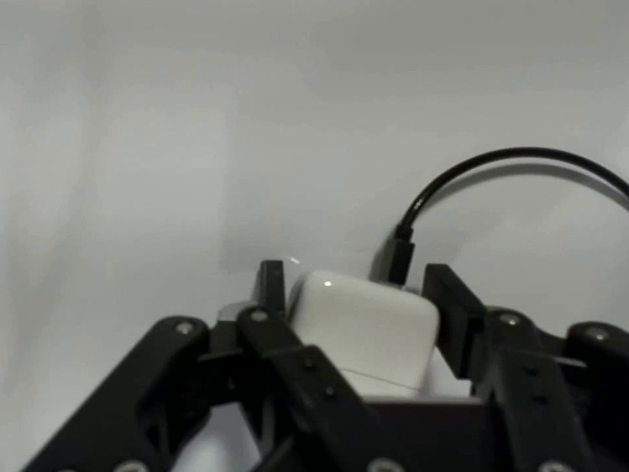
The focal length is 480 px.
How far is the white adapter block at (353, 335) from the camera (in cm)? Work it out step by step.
True size: about 4.4 cm
Edges: (292, 319), (430, 355)
Size in the image = sqrt((430 - 292)^2 + (355 - 319)^2) = 143 px
Distance = focal length * true size / size in the image = 480 * 4.4 / 143 = 14.8 cm
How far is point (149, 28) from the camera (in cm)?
15.5
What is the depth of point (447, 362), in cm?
14.6
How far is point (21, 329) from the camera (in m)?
0.155
